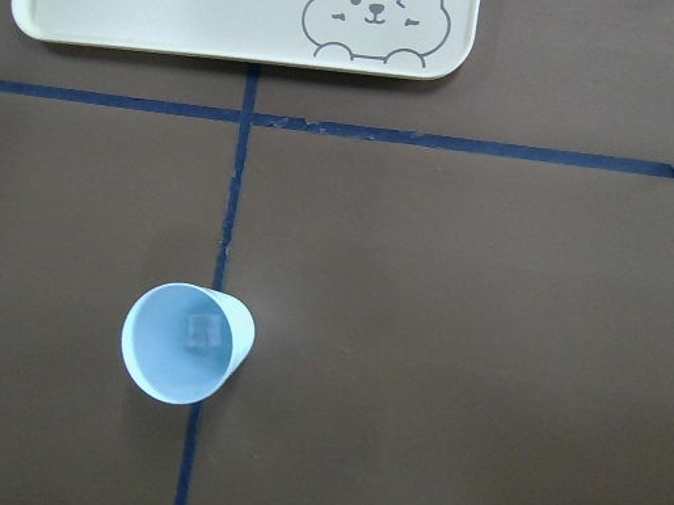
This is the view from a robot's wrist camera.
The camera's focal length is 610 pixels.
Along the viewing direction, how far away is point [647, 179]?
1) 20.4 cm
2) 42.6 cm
2) 42.6 cm
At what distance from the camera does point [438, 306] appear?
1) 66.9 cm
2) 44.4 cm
2) 44.4 cm
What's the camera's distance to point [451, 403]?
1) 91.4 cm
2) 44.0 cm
2) 44.0 cm
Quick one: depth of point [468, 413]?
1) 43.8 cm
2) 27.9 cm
1) 43.8 cm
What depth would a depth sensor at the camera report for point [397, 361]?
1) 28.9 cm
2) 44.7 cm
2) 44.7 cm
